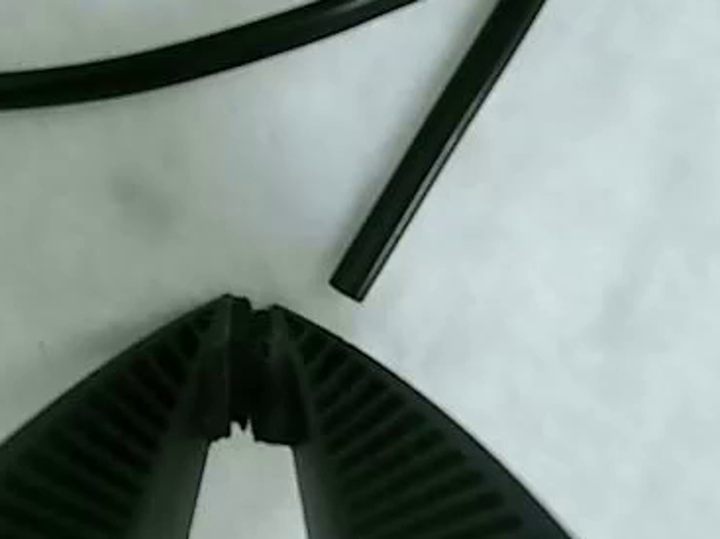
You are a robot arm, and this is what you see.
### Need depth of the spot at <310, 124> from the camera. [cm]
Roughly 13 centimeters.

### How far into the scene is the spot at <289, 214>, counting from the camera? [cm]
About 14 centimeters.

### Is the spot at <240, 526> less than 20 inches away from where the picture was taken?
yes

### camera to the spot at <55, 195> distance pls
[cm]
Its depth is about 13 centimeters.

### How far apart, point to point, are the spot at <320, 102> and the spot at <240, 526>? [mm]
Roughly 75 millimeters in a straight line.

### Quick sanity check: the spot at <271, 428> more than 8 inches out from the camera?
no

